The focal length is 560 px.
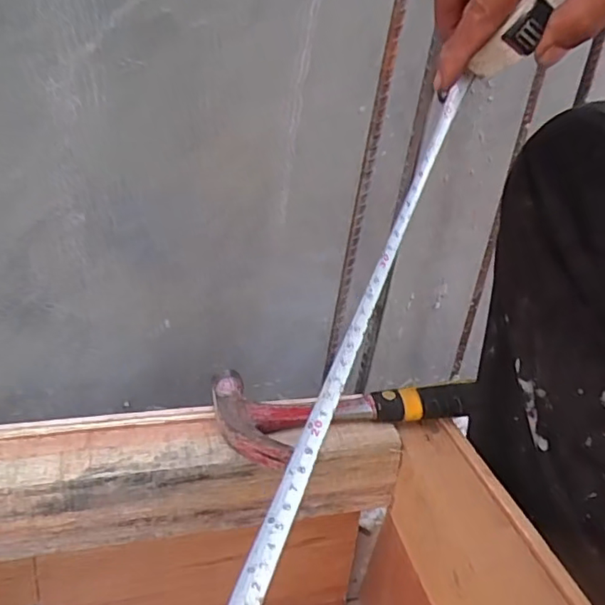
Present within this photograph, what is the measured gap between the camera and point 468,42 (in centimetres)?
30.4

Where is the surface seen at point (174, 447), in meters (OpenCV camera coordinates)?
(-0.092, 0.104, 0.404)

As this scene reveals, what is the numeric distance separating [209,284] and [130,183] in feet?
0.408

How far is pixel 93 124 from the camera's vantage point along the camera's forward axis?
45.5cm

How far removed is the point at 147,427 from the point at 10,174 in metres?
0.233

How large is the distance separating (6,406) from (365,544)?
38.9 cm

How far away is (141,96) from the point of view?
1.504 ft

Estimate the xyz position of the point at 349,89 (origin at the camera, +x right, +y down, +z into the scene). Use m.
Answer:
(0.043, -0.194, 0.512)

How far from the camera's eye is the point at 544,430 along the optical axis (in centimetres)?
39.4

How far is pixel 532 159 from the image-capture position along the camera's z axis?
388 mm

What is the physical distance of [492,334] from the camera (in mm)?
461

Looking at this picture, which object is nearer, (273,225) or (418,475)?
(418,475)

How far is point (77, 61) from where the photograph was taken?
433 mm

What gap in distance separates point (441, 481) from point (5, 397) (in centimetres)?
41.2

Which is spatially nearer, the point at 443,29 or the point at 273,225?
the point at 443,29

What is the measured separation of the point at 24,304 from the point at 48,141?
15.4 centimetres

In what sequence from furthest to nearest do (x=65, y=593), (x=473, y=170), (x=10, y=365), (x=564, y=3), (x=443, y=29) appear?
(x=473, y=170)
(x=10, y=365)
(x=65, y=593)
(x=443, y=29)
(x=564, y=3)

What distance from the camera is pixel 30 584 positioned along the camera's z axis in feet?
1.533

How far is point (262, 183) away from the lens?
52.2cm

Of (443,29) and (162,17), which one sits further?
(162,17)

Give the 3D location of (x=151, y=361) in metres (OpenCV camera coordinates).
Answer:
(-0.155, 0.061, 0.577)

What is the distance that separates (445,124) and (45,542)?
38.2 cm

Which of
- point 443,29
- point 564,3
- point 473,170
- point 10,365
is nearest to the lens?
point 564,3
